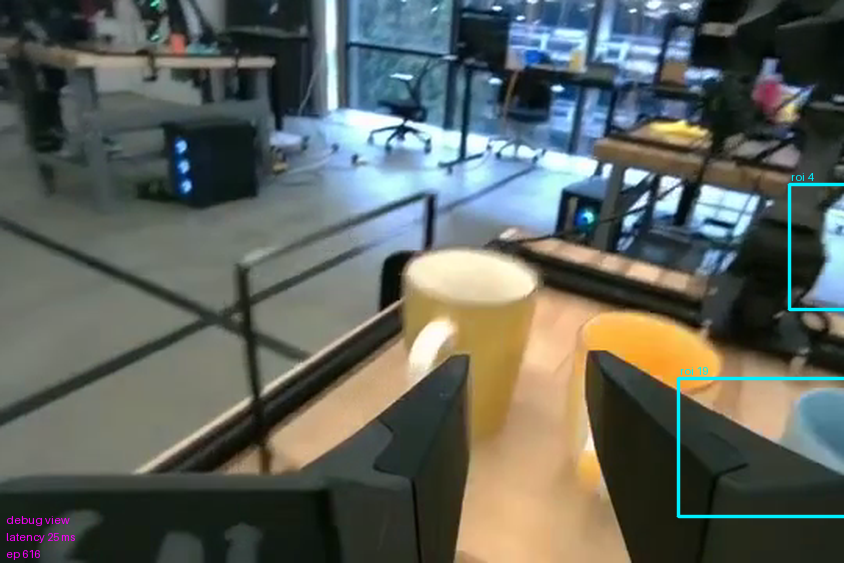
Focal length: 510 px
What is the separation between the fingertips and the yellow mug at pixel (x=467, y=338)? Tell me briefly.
approx 20.8 cm

